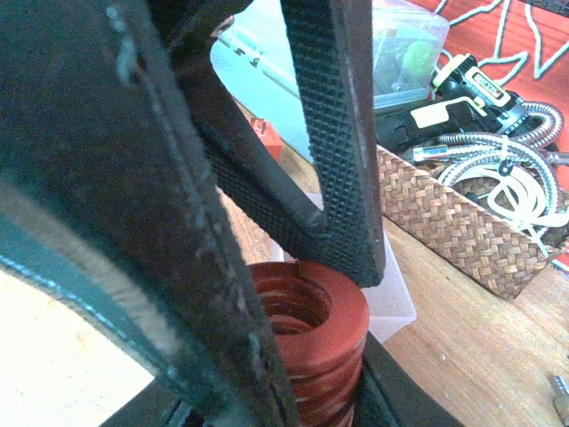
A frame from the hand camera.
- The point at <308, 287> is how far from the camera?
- About 0.068 meters.
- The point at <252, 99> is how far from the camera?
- About 0.581 meters.
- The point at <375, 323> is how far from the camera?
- About 0.269 meters.
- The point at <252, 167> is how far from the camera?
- About 0.076 meters.
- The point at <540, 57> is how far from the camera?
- About 0.456 meters.
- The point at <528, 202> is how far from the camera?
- About 0.395 meters.
